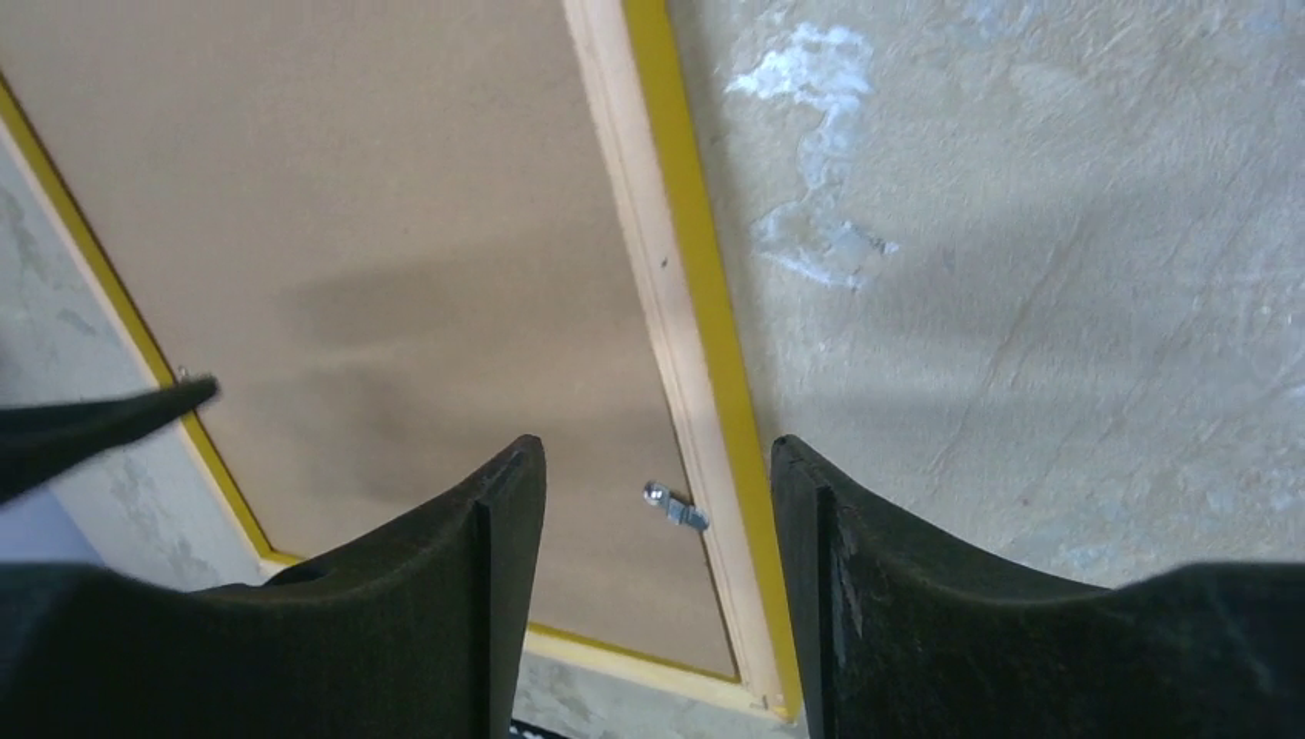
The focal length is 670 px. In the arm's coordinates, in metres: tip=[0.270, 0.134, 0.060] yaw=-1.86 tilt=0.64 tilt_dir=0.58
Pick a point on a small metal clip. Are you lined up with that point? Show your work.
Small metal clip: pixel (682, 514)
Where the gripper would land if lowered straight down: (728, 378)
Error right in the image ≈ -0.012 m
Error up in the image ≈ -0.048 m
Image right, in the arm's axes = (cos(yaw), sin(yaw)) = (cos(-1.86), sin(-1.86)) = (-0.285, -0.958)
Image up, in the arm's axes = (-sin(yaw), cos(yaw)) = (0.958, -0.285)
Move = error right × image right + error up × image up = -0.012 × (-0.285, -0.958) + (-0.048) × (0.958, -0.285) = (-0.043, 0.025) m
Goal = tip + move = (0.270, 0.134) + (-0.043, 0.025) = (0.227, 0.159) m
Length of the move = √((-0.043)² + 0.025²) = 0.050 m
Lined up (within 0.02 m)? 0.050 ≥ 0.02, so no
